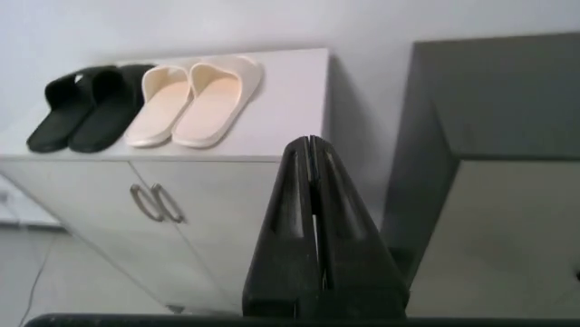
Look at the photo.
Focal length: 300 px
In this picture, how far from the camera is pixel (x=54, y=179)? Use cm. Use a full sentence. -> In this image, the depth of pixel (x=54, y=179) is roughly 55.4 cm.
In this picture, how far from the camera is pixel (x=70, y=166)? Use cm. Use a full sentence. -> In this image, the depth of pixel (x=70, y=166) is roughly 52.5 cm.
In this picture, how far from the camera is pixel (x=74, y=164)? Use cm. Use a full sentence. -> In this image, the depth of pixel (x=74, y=164) is roughly 51.8 cm.
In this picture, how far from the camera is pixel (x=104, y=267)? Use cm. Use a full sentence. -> In this image, the depth of pixel (x=104, y=267) is roughly 113.5 cm.
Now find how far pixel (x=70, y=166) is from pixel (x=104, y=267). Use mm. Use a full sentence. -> The real-world distance between pixel (x=104, y=267) and pixel (x=70, y=166) is approximately 801 mm.
